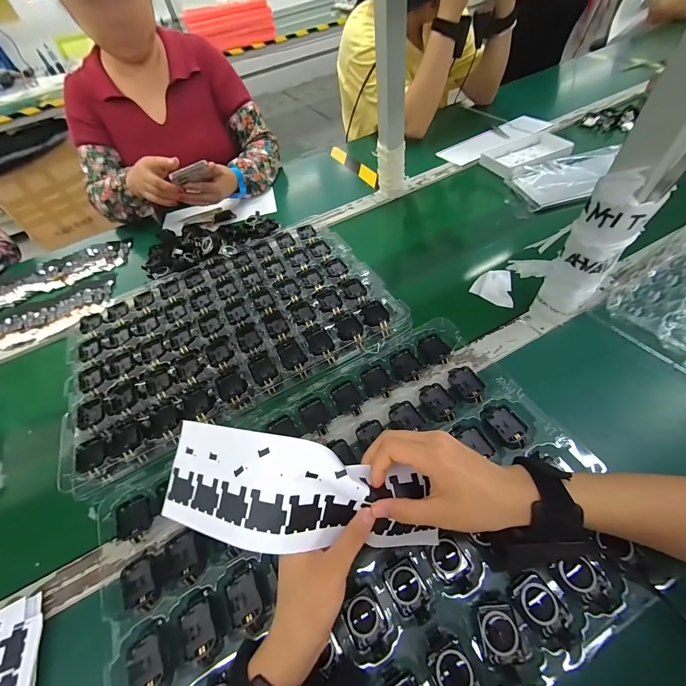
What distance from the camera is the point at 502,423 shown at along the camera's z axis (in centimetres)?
36.4

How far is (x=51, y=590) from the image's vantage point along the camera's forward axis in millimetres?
329

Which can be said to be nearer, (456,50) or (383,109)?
(383,109)

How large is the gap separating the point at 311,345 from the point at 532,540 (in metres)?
0.32

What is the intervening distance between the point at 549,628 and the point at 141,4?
1099 mm

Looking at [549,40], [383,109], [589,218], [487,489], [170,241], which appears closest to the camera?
[487,489]

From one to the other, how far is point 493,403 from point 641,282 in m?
0.31

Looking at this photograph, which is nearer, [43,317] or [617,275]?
[617,275]

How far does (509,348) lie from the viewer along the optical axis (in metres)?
0.43

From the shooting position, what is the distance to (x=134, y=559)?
12.75 inches

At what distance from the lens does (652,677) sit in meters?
0.25

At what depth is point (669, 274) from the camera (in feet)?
1.50

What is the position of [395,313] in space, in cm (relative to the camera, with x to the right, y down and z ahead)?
(7.9, -4.6, 47.3)

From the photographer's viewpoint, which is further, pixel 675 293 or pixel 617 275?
pixel 617 275

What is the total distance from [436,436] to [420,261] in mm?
1085

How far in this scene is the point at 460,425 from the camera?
0.37 metres

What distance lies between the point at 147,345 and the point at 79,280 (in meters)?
0.34

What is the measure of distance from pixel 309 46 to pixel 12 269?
2.38 meters

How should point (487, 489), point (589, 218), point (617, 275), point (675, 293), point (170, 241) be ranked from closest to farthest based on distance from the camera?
point (487, 489) → point (589, 218) → point (675, 293) → point (617, 275) → point (170, 241)

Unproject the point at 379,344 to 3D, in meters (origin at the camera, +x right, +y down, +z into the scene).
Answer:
(0.055, 0.003, 0.463)

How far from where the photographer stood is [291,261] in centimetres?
57.0

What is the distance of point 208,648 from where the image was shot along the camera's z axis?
0.28 metres

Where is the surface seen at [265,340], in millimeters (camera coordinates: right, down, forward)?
(-116, -4, 467)
